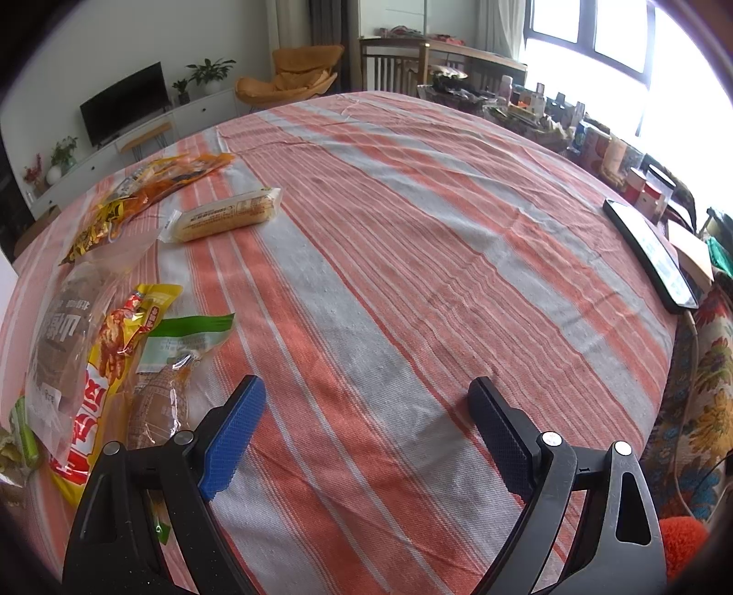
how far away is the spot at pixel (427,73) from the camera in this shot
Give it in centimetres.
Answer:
136.3 cm
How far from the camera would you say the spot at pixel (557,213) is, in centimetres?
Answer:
20.8 cm
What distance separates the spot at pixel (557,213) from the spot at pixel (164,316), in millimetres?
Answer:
322 mm
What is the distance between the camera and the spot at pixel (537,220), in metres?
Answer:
0.199 m
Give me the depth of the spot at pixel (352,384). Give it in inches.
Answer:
4.8 in
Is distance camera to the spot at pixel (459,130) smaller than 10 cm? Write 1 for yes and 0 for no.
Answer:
0
